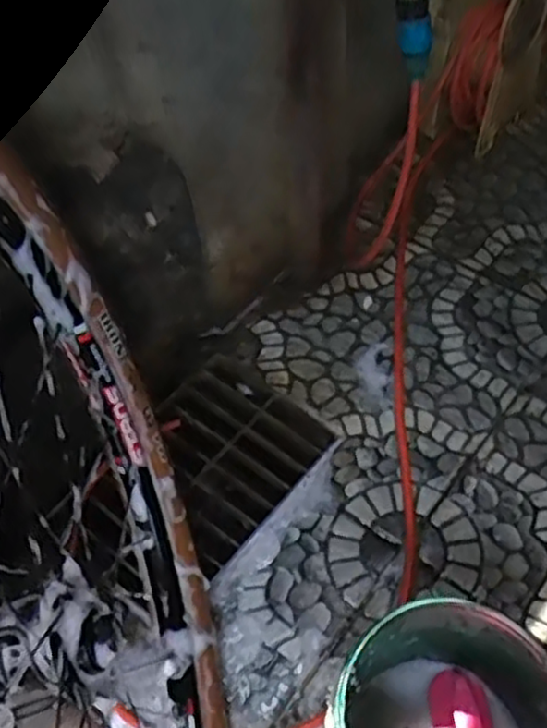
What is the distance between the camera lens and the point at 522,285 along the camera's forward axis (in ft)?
3.266

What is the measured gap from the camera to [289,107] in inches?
32.44

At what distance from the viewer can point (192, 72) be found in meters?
0.731

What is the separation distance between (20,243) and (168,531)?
30.0 cm

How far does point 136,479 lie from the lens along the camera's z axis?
670 millimetres

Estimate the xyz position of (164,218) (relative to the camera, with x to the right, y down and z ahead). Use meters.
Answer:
(-0.113, -0.150, 0.775)

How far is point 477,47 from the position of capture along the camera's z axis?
41.60 inches

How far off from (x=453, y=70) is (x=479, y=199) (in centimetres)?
19.0

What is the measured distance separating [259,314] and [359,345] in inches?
5.92

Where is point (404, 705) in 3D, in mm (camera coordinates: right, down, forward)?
(122, 320, 659)

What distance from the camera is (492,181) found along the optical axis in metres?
1.135

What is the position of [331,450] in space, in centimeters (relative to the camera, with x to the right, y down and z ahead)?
(7.0, 10.4, 86.9)

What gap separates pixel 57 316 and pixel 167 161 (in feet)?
0.827

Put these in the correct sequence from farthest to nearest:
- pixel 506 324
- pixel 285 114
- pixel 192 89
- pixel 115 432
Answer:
pixel 506 324 → pixel 285 114 → pixel 192 89 → pixel 115 432

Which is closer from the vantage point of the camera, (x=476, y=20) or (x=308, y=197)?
(x=308, y=197)

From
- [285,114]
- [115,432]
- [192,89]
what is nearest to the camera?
[115,432]

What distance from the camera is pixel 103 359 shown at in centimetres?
63.6

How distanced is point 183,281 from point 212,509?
0.867 ft

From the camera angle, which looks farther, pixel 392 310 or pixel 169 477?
pixel 392 310

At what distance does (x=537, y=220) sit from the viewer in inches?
42.20

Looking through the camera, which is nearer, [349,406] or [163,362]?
[349,406]

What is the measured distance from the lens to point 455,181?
1.124 m

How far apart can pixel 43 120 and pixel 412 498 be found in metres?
0.539
